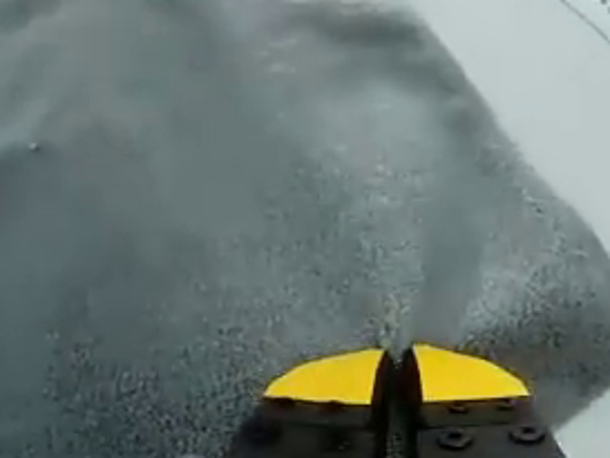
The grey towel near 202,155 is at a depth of 0.172 meters.
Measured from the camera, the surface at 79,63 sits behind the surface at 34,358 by 0.066 meters.
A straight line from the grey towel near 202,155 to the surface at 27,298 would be 0.084 meters long.
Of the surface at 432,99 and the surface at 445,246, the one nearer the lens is the surface at 445,246.
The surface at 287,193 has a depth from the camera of 0.163 meters.
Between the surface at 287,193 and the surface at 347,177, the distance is 0.022 meters.
